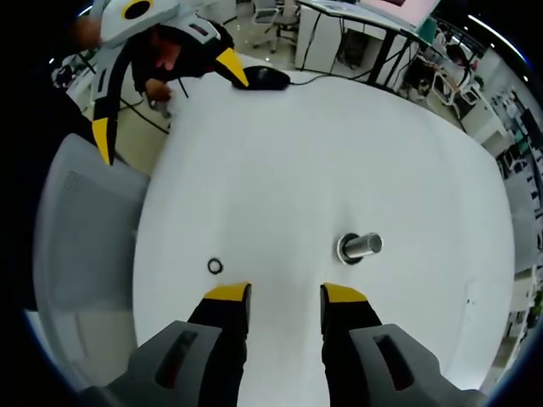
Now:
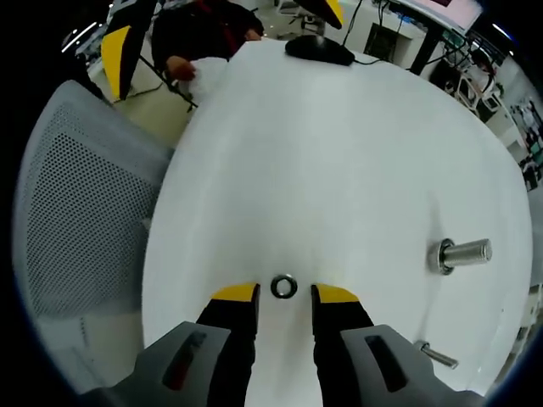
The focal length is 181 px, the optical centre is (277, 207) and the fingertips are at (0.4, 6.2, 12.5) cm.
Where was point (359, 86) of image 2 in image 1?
[298, 107]
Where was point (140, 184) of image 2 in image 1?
[127, 203]
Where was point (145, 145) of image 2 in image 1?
[127, 173]
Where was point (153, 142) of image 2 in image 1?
[134, 171]
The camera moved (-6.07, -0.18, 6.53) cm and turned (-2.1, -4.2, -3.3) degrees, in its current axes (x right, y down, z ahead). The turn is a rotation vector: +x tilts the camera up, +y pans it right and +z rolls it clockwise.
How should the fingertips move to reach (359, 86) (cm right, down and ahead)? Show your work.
In image 1: (298, 107)
Lens distortion: too large to triangulate
Estimated depth ≈ 18.1 cm
Right of the camera ≈ 10.8 cm
Down from the camera ≈ -15.9 cm
Offset = (right, down, depth) - fingertips = (10.8, -15.9, 18.1) - (0.4, 6.2, 12.5) = (10.4, -22.1, 5.6) cm
If I closed now, would that point be between the fingertips? no
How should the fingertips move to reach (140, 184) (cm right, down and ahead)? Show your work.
In image 1: (127, 203)
Lens distortion: too large to triangulate
Estimated depth ≈ 13.9 cm
Right of the camera ≈ -13.5 cm
Down from the camera ≈ -2.3 cm
Offset = (right, down, depth) - fingertips = (-13.5, -2.3, 13.9) - (0.4, 6.2, 12.5) = (-13.9, -8.5, 1.4) cm
If I closed now, would that point be between the fingertips? no
